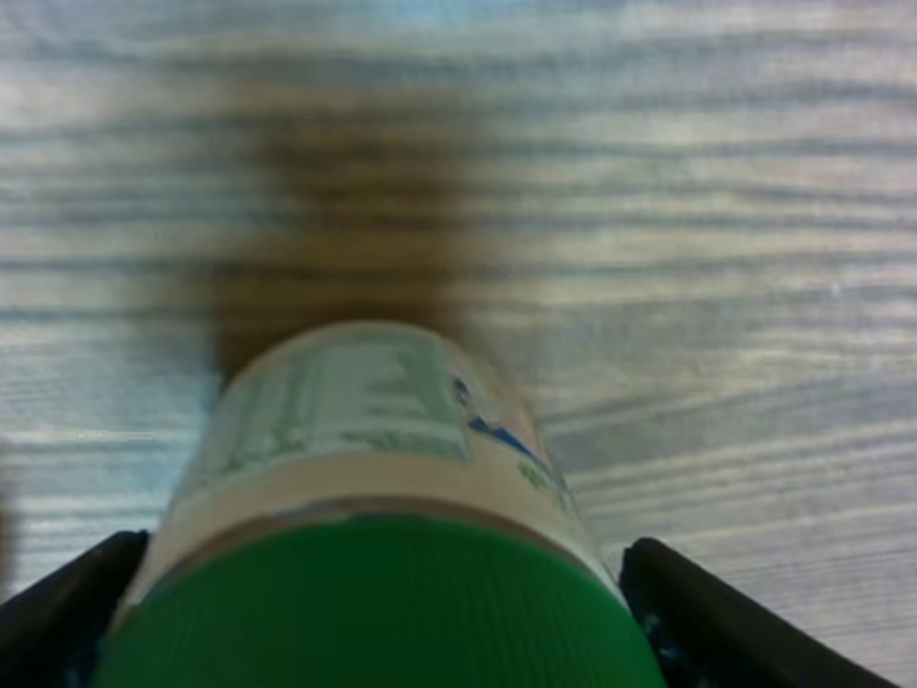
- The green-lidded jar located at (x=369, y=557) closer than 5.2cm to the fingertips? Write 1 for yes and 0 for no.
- 1
